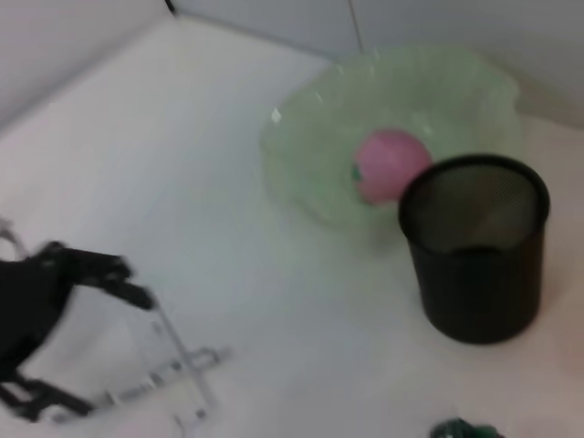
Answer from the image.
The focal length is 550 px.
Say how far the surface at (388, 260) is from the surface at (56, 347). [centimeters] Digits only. 29.1
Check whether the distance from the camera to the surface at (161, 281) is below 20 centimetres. no
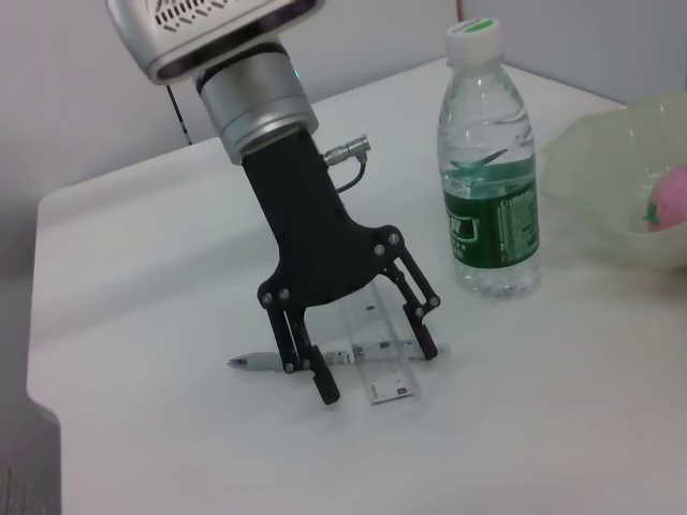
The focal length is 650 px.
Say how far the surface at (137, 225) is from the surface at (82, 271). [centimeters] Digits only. 8.0
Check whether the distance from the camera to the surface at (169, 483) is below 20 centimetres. no
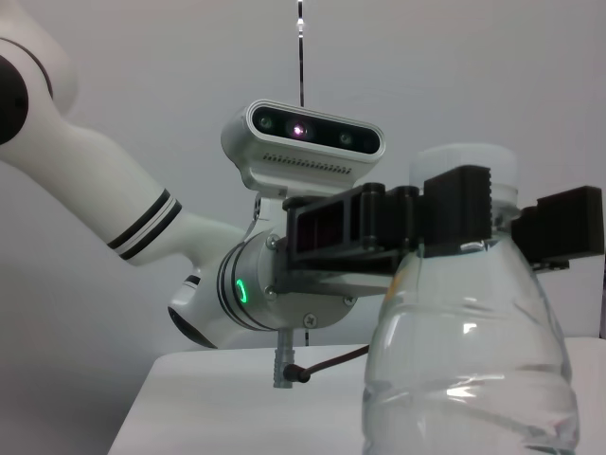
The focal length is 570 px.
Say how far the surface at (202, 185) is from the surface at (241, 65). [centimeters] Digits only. 15.3
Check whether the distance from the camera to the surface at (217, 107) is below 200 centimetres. yes
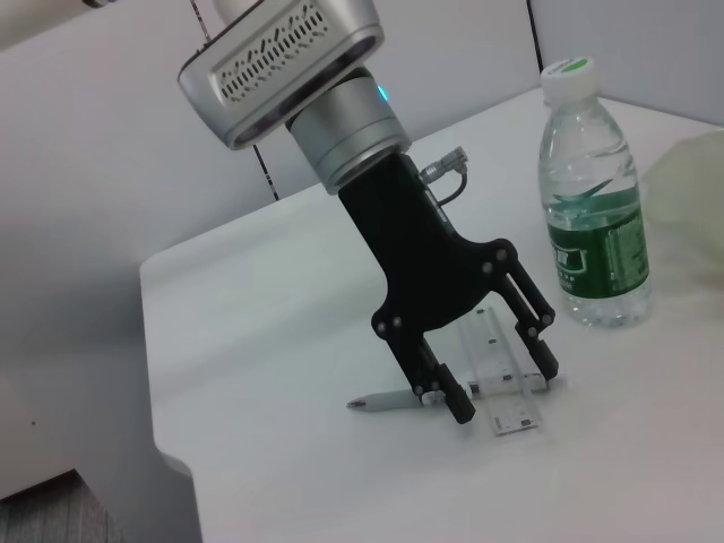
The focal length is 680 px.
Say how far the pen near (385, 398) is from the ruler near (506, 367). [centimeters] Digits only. 8.6
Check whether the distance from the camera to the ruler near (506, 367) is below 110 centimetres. yes
